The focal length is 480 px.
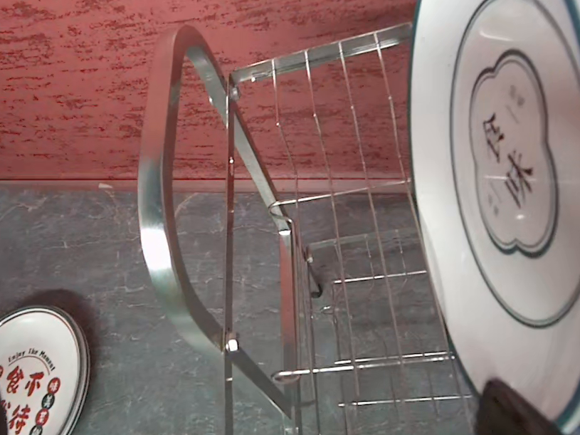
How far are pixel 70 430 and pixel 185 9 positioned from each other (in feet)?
1.507

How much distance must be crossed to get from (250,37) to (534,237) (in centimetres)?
35.8

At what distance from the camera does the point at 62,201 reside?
30.10 inches

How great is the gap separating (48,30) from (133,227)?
0.975 feet

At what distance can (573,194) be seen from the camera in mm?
172

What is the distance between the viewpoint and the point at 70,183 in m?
0.776

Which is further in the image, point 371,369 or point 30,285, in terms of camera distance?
point 30,285

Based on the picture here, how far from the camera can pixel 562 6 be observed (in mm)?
150

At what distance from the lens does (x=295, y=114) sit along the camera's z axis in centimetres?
57.7

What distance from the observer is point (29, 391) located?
59.9 cm

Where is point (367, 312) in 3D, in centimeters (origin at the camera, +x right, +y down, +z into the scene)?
(8.4, 9.6, 58.0)

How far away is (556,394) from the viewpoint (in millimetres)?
181

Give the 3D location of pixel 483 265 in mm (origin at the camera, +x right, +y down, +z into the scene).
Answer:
(93, 20, 254)

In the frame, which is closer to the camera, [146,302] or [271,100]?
[271,100]

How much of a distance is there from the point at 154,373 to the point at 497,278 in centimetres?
46.6

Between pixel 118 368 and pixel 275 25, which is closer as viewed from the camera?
pixel 275 25

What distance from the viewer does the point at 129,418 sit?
1.892 ft

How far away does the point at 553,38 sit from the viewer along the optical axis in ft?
0.539

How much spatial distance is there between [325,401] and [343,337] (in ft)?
0.214

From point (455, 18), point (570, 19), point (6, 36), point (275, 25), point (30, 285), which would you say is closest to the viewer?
point (570, 19)

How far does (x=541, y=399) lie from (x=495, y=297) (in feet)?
0.186

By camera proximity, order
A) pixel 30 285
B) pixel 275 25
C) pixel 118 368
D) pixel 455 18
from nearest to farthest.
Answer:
pixel 455 18 < pixel 275 25 < pixel 118 368 < pixel 30 285

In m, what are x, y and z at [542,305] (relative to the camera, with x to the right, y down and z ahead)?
(0.093, 0.028, 0.198)
